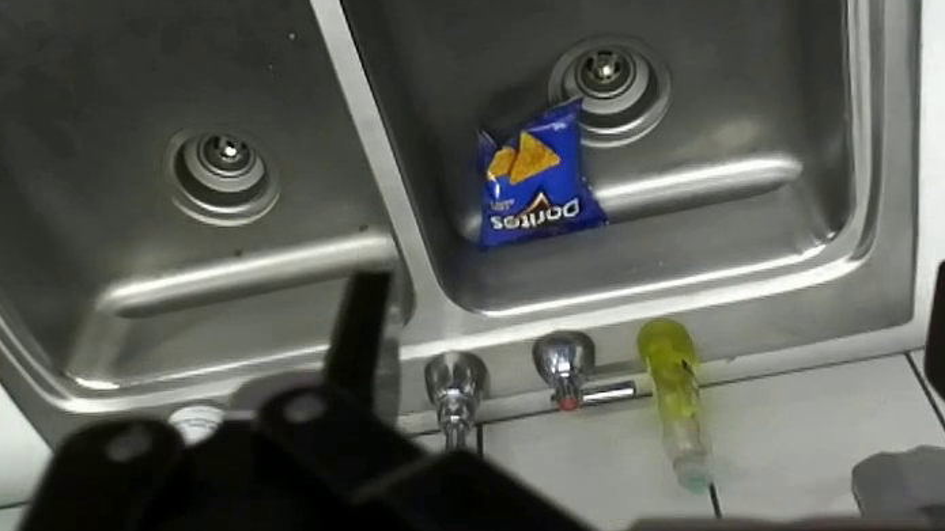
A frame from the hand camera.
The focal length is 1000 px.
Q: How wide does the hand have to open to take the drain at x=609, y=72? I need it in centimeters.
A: 7.6
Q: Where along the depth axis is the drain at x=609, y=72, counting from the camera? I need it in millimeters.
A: 865
